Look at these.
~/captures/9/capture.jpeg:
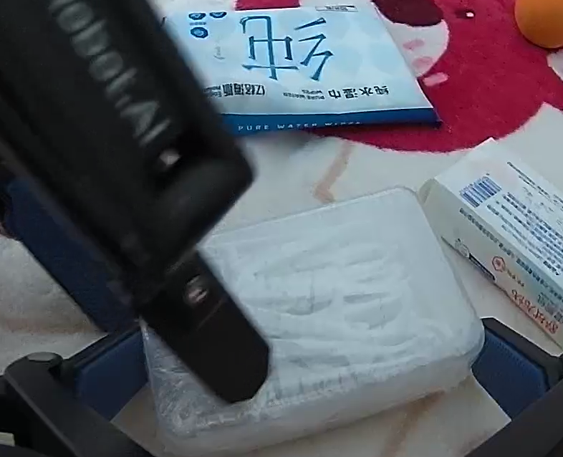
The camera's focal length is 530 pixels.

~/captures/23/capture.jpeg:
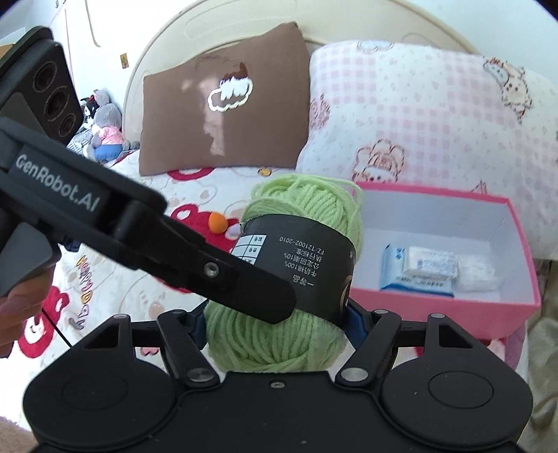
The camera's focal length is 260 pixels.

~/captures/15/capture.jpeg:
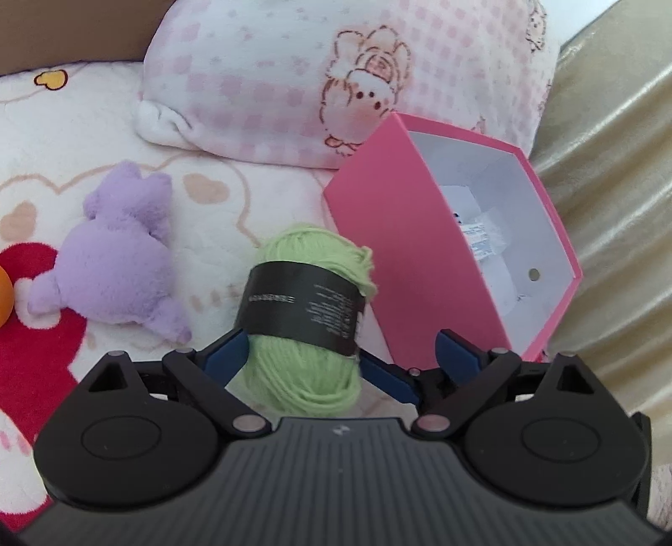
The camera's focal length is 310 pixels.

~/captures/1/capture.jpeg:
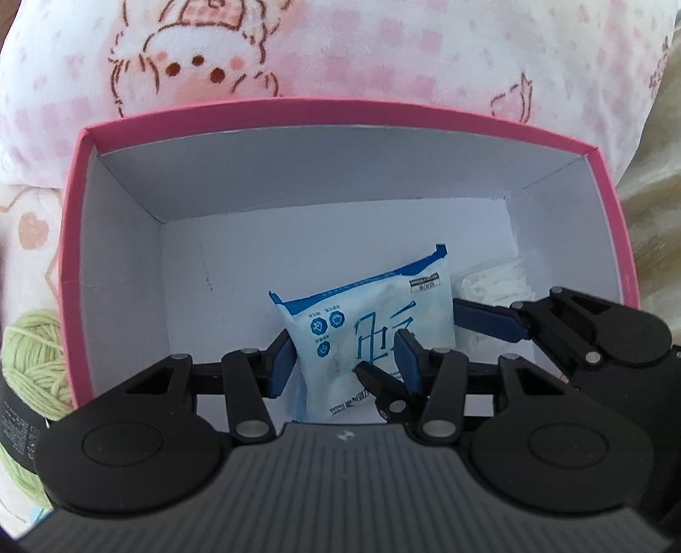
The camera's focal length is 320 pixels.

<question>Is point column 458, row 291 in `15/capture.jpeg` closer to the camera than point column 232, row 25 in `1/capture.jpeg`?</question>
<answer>No.</answer>
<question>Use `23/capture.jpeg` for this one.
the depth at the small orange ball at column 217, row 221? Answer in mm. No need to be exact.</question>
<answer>521</answer>
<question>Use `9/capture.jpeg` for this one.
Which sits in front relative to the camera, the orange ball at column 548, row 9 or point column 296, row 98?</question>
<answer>point column 296, row 98</answer>
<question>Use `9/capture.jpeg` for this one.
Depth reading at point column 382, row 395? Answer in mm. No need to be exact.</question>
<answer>131</answer>
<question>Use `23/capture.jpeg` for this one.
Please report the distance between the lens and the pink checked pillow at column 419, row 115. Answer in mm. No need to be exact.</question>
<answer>375</answer>
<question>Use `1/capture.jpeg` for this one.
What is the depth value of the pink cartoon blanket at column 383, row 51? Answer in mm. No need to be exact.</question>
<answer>146</answer>
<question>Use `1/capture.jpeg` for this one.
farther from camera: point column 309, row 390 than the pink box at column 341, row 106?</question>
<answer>Yes.</answer>
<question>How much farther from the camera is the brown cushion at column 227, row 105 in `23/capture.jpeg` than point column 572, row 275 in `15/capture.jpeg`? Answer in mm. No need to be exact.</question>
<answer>229</answer>
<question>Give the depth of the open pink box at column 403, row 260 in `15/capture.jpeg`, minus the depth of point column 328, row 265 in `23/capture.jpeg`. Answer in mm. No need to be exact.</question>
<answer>115</answer>
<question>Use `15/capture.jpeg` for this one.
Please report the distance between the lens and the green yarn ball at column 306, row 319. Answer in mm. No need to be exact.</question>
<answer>149</answer>
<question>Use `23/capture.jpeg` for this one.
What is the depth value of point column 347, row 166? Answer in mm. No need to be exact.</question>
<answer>461</answer>
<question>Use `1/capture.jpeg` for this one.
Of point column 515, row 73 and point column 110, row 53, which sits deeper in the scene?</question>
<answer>point column 515, row 73</answer>
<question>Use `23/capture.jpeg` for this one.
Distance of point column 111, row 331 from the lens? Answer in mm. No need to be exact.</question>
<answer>71</answer>
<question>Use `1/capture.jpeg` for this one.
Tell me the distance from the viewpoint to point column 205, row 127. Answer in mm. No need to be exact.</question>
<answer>98</answer>
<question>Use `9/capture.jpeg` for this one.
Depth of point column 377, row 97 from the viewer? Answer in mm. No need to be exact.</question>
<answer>218</answer>
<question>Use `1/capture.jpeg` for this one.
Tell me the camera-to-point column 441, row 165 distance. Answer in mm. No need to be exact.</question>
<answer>169</answer>
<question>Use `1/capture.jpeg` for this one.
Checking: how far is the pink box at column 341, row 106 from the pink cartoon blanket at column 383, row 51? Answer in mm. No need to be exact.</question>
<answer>76</answer>
